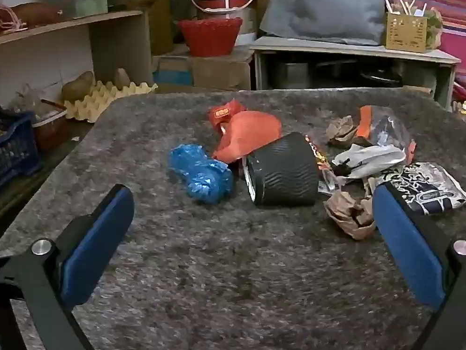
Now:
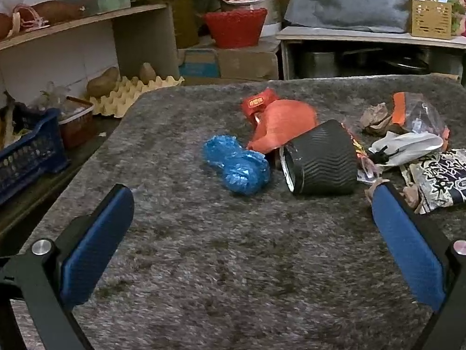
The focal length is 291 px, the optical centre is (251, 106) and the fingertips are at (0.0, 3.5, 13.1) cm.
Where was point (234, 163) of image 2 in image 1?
[197, 172]
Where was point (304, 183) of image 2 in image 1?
[264, 194]
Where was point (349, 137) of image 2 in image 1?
[311, 150]
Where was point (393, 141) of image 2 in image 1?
[356, 153]
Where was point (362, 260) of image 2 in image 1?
[319, 270]
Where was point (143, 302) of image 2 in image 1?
[108, 303]
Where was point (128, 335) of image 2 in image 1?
[92, 334]
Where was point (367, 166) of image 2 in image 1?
[328, 178]
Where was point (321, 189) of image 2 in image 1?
[281, 199]
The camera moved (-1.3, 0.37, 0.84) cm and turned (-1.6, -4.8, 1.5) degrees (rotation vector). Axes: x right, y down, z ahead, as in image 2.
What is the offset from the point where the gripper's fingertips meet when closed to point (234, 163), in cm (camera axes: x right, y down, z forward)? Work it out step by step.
In image 1: (197, 172)
Lens distortion: too large to triangulate
Estimated depth ≈ 30.6 cm
Right of the camera = (x - centre x) × depth / focal length = (234 - 251) × 30.6 / 291 = -1.8 cm
Down from the camera = (y - centre y) × depth / focal length = (163 - 106) × 30.6 / 291 = 6.0 cm
Offset = (right, down, depth) - fingertips = (-1.8, 6.0, 30.6) - (0.0, 3.5, 13.1) = (-1.8, 2.5, 17.5) cm
Would closing now pinch that exact spot? no
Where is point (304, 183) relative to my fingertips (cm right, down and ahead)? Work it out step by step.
In image 1: (264, 194)
Lens distortion: too large to triangulate
Estimated depth ≈ 28.2 cm
Right of the camera ≈ 5.3 cm
Down from the camera ≈ 7.8 cm
Offset = (right, down, depth) - fingertips = (5.3, 7.8, 28.2) - (0.0, 3.5, 13.1) = (5.3, 4.3, 15.1) cm
Would closing now pinch that exact spot? no
